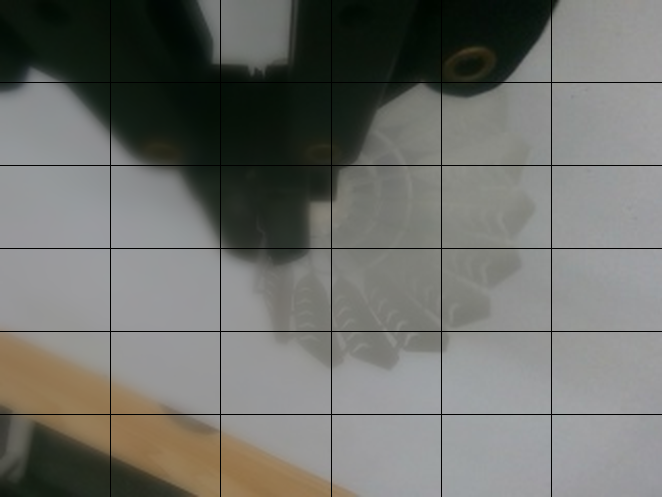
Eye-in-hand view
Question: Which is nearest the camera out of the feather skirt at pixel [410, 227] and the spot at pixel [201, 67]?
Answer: spot at pixel [201, 67]

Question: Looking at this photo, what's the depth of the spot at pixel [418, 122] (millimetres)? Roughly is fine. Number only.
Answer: 147

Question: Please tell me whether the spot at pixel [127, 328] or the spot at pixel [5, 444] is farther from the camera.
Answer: spot at pixel [5, 444]

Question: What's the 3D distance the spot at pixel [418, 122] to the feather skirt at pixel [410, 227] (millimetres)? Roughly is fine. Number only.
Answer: 35

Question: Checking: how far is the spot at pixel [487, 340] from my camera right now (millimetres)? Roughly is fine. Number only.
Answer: 194

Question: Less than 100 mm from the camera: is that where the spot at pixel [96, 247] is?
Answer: no

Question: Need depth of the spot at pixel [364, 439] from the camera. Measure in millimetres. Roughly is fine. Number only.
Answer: 231

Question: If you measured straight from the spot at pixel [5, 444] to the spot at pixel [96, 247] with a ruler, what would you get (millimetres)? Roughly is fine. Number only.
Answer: 1609

